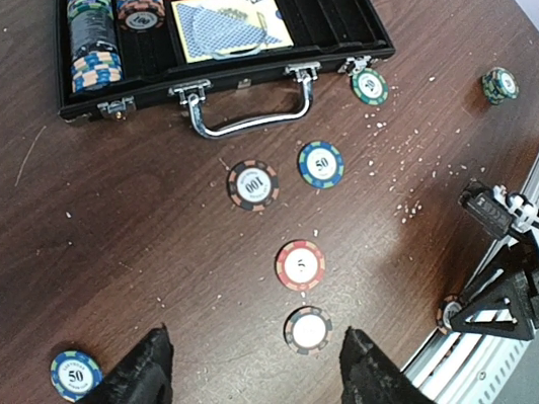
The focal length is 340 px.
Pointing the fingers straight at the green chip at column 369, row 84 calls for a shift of 109 mm right and 35 mm up.
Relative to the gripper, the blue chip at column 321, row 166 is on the right.
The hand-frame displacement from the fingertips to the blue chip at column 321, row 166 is 54 mm right, 26 mm down and 195 mm forward.
